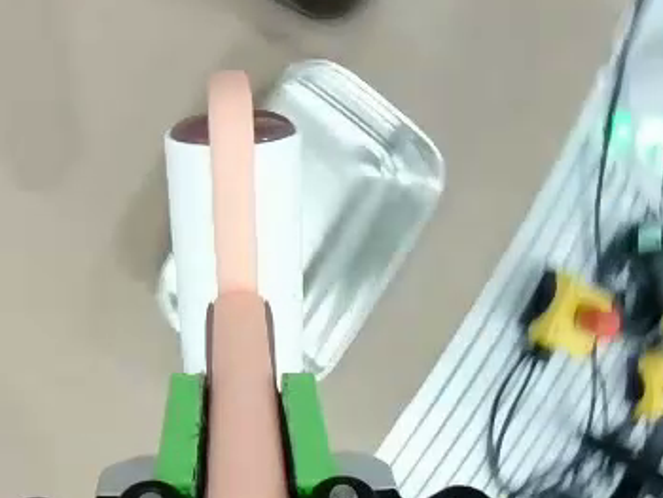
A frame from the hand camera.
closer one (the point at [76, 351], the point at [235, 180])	the point at [235, 180]
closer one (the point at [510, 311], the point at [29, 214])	the point at [29, 214]
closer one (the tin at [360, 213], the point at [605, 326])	the tin at [360, 213]
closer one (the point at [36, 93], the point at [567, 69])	the point at [36, 93]
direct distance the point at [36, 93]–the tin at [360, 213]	23.3 cm
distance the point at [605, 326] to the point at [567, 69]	28.9 cm
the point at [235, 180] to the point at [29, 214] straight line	26.9 cm
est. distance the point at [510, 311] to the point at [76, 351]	50.0 cm
